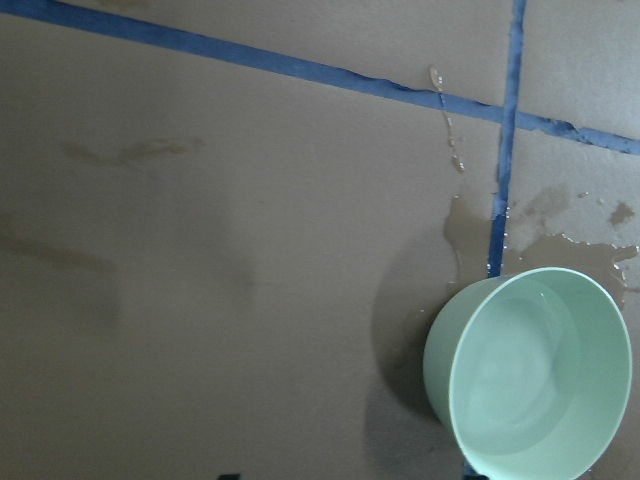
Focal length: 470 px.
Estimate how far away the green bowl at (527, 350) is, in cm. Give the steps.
Physical size ≈ 11.8 cm
Opposite edges: (424, 374), (631, 374)
Size in pixels = 631 - 424 = 207 px
Distance = focal length · physical size / size in pixels = 470 · 11.8 / 207 = 26.8 cm
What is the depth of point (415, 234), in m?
0.262
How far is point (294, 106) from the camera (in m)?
0.237
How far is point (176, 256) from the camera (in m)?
0.222
